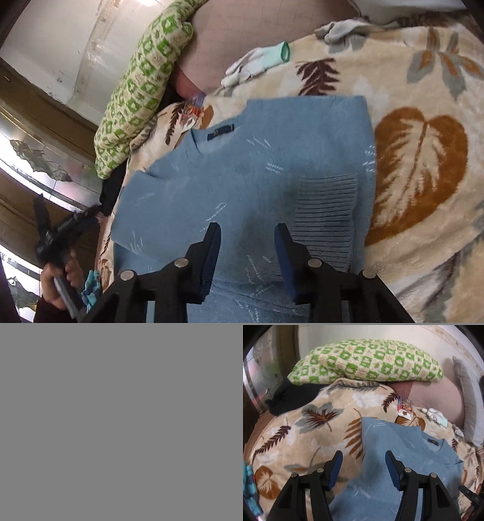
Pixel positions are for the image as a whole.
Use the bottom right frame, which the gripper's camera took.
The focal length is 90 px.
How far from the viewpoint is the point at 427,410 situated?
1.204ft

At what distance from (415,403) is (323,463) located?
45.1cm

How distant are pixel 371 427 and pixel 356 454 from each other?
0.268ft

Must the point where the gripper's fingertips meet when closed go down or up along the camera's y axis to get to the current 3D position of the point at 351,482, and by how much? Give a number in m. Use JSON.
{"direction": "down", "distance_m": 0.081}

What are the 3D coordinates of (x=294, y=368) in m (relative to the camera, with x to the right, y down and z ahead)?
(-0.286, -0.249, 0.242)

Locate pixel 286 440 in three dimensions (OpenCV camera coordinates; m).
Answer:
(-0.237, 0.036, 0.214)

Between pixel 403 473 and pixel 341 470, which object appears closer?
pixel 403 473

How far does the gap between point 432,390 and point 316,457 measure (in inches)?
21.11

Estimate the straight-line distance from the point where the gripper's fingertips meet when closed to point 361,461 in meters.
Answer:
0.10

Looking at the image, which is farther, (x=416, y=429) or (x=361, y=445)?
(x=416, y=429)

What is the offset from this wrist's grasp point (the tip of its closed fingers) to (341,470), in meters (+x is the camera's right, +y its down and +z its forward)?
(-0.051, 0.062, 0.067)

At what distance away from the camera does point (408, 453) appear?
0.24 meters

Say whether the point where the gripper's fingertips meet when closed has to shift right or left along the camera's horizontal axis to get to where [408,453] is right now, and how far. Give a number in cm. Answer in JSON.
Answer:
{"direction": "right", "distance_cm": 13.2}

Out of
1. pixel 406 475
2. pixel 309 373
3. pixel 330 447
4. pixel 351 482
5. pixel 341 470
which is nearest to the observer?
pixel 406 475

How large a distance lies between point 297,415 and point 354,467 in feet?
0.85

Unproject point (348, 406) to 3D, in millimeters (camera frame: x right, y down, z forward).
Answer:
(-50, -75, 311)

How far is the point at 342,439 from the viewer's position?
0.24 m

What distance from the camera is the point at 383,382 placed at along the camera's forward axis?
1.195ft

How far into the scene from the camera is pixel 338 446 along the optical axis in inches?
9.10

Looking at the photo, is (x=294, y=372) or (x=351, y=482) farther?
(x=294, y=372)

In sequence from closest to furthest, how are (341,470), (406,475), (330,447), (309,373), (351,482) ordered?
(406,475)
(351,482)
(341,470)
(330,447)
(309,373)

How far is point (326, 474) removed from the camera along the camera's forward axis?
7.1 cm

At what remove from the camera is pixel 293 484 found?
51mm

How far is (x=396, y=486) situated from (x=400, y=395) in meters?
0.41

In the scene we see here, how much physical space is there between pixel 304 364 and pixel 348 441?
34.1cm

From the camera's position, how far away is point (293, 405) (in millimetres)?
268

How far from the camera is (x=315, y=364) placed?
0.25m
